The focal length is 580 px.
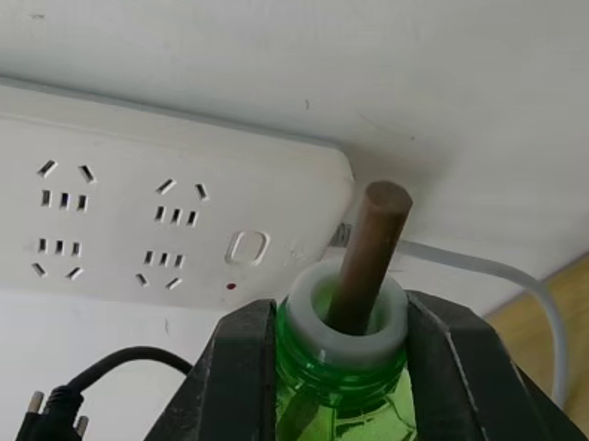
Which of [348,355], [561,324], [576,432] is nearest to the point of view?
[576,432]

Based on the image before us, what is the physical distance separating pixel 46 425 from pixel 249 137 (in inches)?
4.71

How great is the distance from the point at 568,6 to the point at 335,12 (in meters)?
0.080

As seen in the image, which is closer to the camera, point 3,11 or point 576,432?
point 576,432

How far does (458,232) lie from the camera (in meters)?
0.299

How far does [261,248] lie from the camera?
0.236 metres

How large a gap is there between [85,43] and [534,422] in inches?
6.82

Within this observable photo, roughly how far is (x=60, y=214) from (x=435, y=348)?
0.159m

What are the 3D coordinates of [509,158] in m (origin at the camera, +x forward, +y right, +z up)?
(0.258, 0.094, 0.027)

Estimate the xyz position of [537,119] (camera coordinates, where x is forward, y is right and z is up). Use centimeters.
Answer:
(24.1, 9.9, 4.1)

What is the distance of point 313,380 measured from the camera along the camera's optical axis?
0.093m

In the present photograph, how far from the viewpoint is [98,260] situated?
0.729ft

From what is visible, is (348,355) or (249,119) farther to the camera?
(249,119)

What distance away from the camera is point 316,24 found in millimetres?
196

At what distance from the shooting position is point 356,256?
3.35 inches

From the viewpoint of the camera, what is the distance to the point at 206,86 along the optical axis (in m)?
0.208

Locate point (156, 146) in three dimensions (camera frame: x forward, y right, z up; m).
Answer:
(0.194, -0.046, 0.024)

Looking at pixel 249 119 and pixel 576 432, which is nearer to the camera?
pixel 576 432

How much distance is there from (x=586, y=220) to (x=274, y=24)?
0.202 m

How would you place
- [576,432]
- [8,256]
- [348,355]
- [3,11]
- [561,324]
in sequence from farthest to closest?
1. [561,324]
2. [8,256]
3. [3,11]
4. [348,355]
5. [576,432]

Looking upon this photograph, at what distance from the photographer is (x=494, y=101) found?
9.09 inches

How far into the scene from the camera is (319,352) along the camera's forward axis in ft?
0.296

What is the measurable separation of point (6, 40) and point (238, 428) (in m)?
0.166
